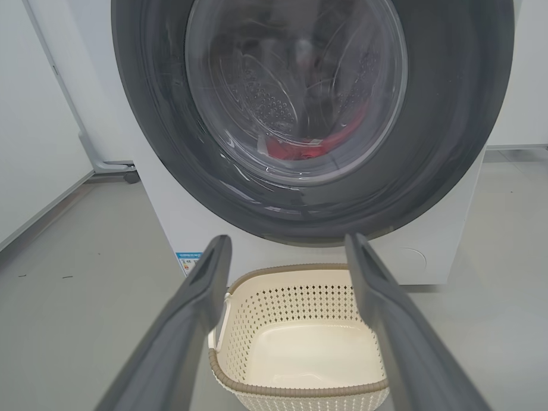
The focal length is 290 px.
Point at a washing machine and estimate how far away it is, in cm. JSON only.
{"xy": [306, 93], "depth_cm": 48.0}
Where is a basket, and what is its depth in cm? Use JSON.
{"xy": [296, 358], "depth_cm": 53.4}
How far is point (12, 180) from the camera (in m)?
0.910
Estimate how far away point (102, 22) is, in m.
0.388
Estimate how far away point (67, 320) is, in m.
0.667
